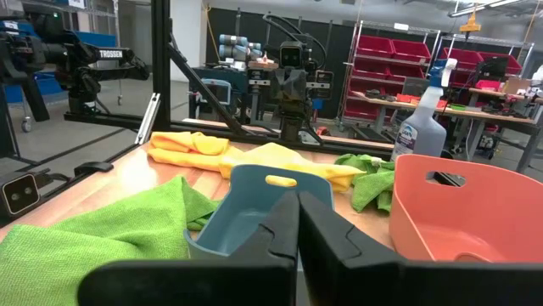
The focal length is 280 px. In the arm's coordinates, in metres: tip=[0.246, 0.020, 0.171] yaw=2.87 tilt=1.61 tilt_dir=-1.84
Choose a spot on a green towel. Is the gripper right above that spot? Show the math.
Green towel: pixel (132, 229)
Spot straight below the gripper: below the image
Error right in the image ≈ -0.155 m
Error up in the image ≈ 0.161 m
Image right, in the arm's axes = (cos(yaw), sin(yaw)) = (cos(2.87), sin(2.87)) = (-0.963, 0.268)
Image up, in the arm's axes = (-sin(yaw), cos(yaw)) = (-0.268, -0.963)
Move = error right × image right + error up × image up = -0.155 × (-0.963, 0.268) + 0.161 × (-0.268, -0.963) = (0.106, -0.197) m
Target = tip + move = (0.246, 0.020) + (0.106, -0.197) = (0.352, -0.177) m
Distance to move = √(0.106² + (-0.197)²) = 0.224 m
Lined up (within 0.02 m)? 0.224 ≥ 0.02, so no
